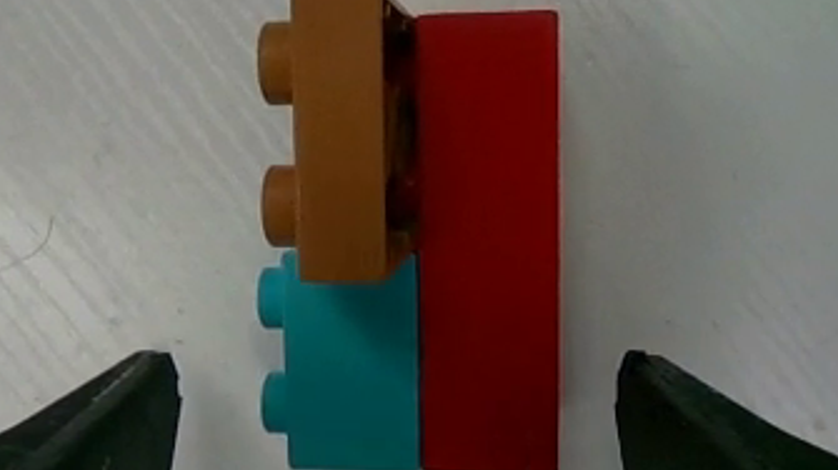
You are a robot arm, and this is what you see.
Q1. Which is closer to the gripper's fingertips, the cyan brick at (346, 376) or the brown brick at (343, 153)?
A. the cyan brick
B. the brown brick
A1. A

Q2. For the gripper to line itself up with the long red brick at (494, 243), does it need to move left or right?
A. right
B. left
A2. A

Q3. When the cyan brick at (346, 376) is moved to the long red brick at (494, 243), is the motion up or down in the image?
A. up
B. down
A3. A

